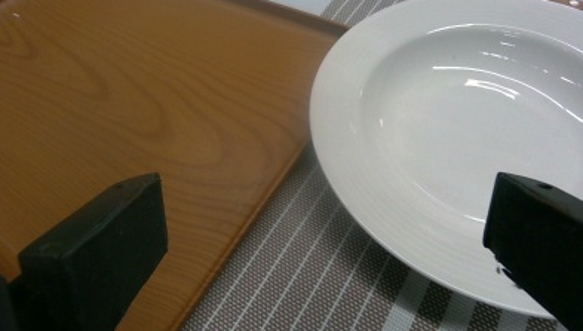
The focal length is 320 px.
**Compare the depth of the spot at (358, 3) and the spot at (198, 181); which is closer to the camera? Reply in plain English.**
The spot at (198, 181) is in front.

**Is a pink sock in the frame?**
No

**Can the camera see the plate right now?**
Yes

